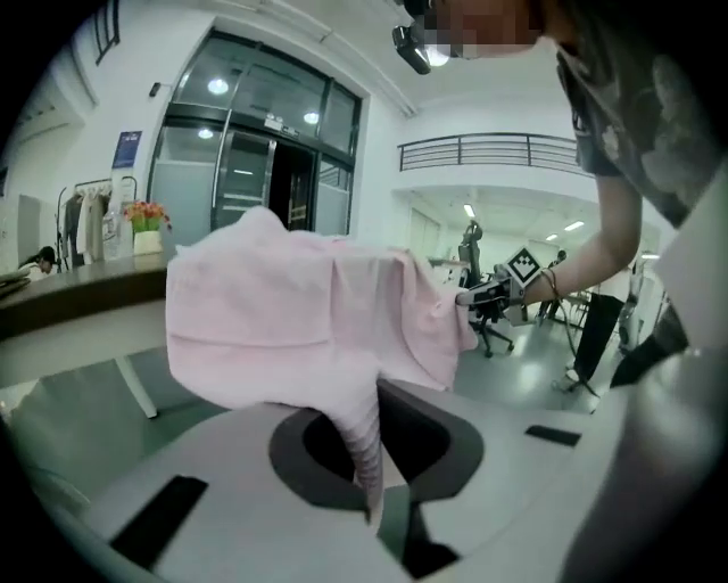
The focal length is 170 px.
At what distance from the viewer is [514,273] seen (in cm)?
27.9

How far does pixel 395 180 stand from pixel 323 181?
193.5 centimetres

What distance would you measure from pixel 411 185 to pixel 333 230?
2.195m

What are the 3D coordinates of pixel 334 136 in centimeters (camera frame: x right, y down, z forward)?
(-67.5, -328.5, 281.0)

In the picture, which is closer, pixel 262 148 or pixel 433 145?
pixel 262 148

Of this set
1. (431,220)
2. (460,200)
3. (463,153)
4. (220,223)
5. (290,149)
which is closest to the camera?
(220,223)

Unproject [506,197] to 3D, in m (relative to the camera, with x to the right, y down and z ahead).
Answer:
(3.258, -2.247, 3.055)

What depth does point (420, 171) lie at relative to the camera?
3.494 m

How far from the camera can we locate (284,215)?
3.056 metres

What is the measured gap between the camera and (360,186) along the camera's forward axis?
10.705 ft

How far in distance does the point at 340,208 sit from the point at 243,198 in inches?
75.55

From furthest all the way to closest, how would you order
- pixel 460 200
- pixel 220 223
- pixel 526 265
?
pixel 460 200
pixel 220 223
pixel 526 265

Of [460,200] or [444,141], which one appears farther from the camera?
[460,200]

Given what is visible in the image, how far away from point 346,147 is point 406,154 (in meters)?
1.644

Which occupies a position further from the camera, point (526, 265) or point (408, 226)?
point (408, 226)

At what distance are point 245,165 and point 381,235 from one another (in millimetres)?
3156

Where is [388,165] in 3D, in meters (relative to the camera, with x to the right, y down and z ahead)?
(0.520, -3.157, 3.656)

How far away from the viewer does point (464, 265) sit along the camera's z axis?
1.303 metres

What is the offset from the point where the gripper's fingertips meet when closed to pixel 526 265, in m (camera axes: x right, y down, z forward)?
(0.310, -0.109, 0.160)

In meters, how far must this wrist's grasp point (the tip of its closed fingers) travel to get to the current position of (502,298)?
0.346

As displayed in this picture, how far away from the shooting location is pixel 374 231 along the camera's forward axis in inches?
153.63

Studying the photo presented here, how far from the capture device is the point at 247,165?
1869 millimetres

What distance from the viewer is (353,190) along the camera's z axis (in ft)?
11.091

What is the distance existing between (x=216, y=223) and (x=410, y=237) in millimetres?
4910

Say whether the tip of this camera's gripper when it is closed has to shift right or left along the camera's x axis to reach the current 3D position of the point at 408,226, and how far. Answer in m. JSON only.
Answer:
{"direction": "right", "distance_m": 1.269}

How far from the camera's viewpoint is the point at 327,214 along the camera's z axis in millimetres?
3226
